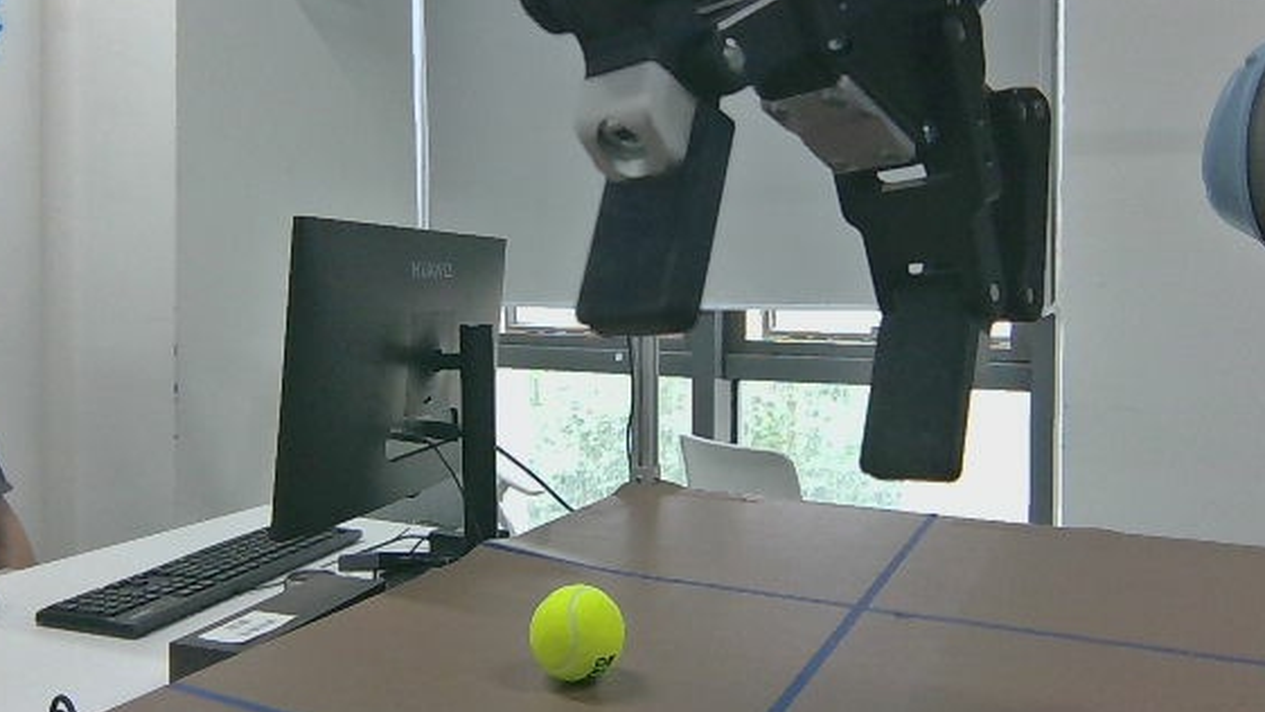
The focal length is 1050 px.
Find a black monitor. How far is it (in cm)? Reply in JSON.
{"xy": [391, 316], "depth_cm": 117.2}
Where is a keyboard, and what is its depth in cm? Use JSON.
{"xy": [165, 593], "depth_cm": 120.8}
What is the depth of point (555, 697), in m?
0.722
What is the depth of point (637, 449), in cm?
143.9
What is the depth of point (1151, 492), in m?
2.257
